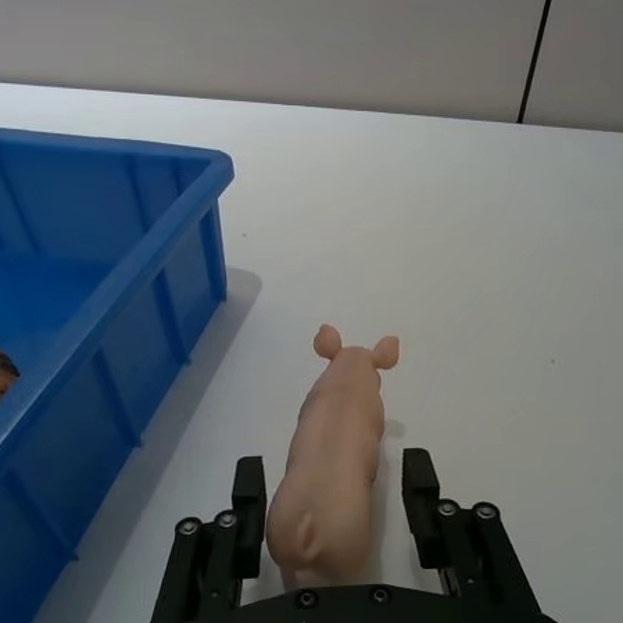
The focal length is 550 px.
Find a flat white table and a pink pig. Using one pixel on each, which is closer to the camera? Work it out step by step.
Flat white table: at (543, 278), depth: about 29.8 cm
Pink pig: at (335, 418), depth: about 16.5 cm
Comparison: 16.5 < 29.8
Closer to the camera: pink pig
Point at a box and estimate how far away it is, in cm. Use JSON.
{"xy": [86, 335], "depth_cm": 16.3}
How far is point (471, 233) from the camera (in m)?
0.330
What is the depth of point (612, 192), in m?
0.363
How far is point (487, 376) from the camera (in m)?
0.246
